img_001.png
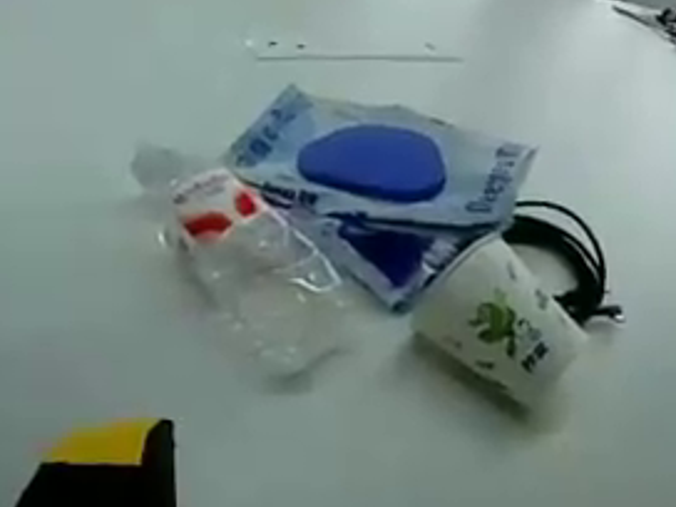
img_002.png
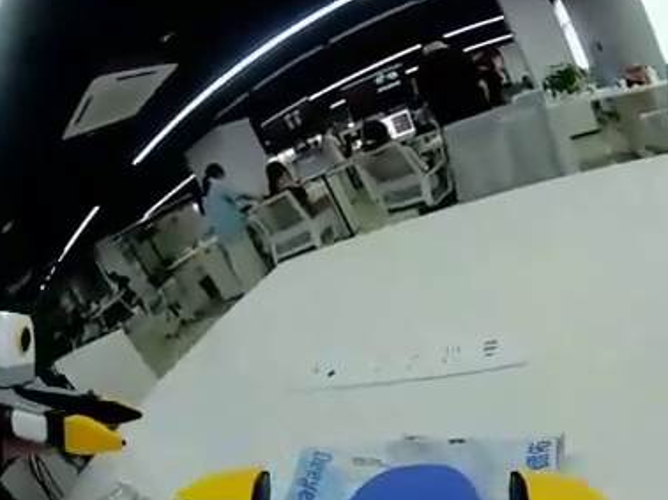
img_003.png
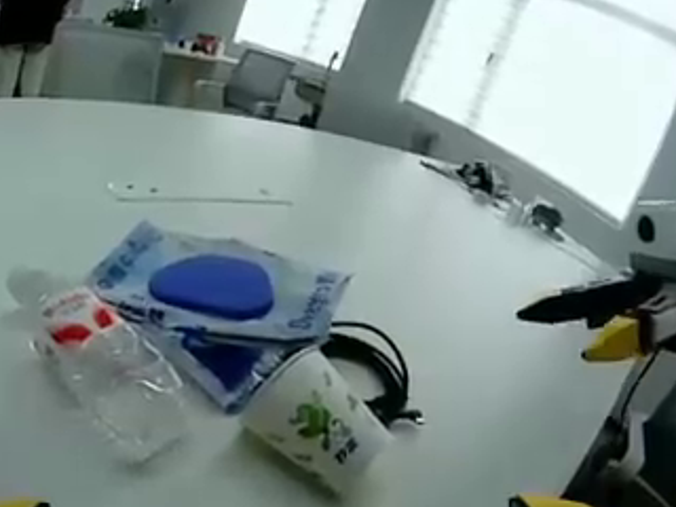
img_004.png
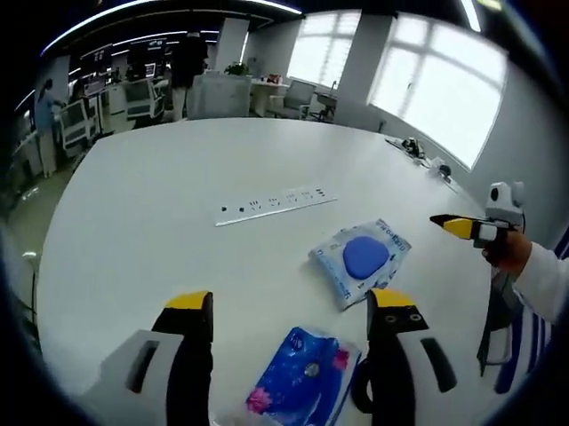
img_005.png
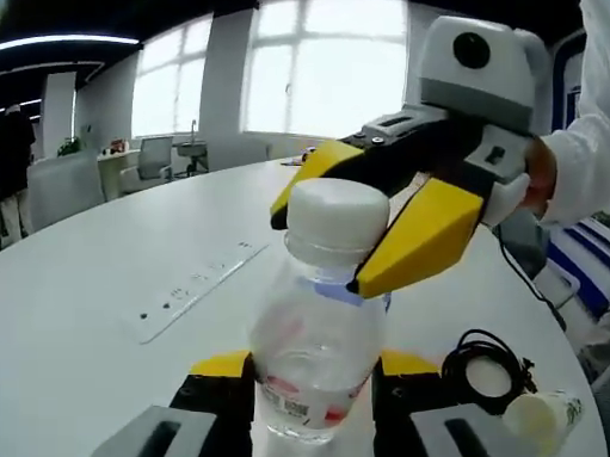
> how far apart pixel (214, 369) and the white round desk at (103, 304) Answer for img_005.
about 28.1 cm
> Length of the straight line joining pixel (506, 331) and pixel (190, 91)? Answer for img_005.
about 369.8 cm
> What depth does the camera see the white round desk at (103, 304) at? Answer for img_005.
about 24.1 cm
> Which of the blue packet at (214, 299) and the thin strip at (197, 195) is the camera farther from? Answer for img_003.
the thin strip
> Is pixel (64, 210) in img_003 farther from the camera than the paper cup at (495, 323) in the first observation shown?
yes
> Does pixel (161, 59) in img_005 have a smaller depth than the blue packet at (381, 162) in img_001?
no
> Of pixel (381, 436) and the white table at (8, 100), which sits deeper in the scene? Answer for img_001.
the white table at (8, 100)
